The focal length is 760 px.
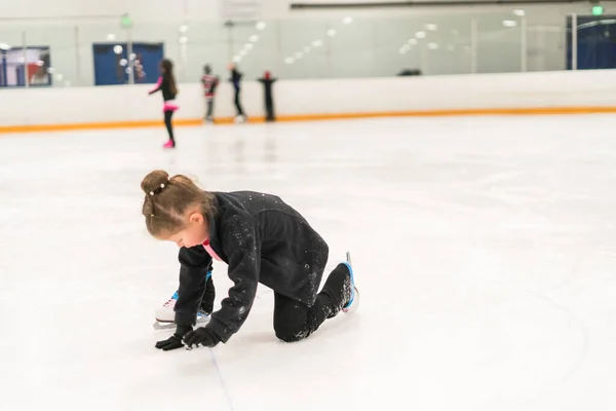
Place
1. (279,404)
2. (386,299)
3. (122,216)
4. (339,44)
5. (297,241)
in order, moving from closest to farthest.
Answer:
(279,404), (297,241), (386,299), (122,216), (339,44)

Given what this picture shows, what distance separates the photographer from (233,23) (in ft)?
50.4

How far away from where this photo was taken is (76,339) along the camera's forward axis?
2.32 metres

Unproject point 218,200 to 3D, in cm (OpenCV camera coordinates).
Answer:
(-24, -1, 204)

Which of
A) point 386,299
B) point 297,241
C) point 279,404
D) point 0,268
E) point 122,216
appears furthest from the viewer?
point 122,216

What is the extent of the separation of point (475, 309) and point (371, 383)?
0.74 metres

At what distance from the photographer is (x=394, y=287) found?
9.34 ft

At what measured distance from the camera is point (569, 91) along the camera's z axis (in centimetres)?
1485

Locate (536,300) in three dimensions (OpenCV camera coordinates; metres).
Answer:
(0.78, 0.33, 2.61)

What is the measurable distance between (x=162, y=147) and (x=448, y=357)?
8239mm

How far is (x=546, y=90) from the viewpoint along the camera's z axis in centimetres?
1494

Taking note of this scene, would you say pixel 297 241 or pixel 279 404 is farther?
pixel 297 241

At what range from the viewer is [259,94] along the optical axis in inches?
609

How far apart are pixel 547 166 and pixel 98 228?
400 cm

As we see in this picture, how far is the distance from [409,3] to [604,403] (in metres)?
16.1

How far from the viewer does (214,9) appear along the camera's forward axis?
1641cm

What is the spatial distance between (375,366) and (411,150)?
6.59 m

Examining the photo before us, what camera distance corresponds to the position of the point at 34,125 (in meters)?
14.2

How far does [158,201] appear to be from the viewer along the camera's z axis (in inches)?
74.5

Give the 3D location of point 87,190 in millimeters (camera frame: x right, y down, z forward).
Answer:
(-1690, -114, 5844)

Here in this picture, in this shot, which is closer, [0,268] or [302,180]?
[0,268]

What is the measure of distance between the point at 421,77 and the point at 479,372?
13.9 metres
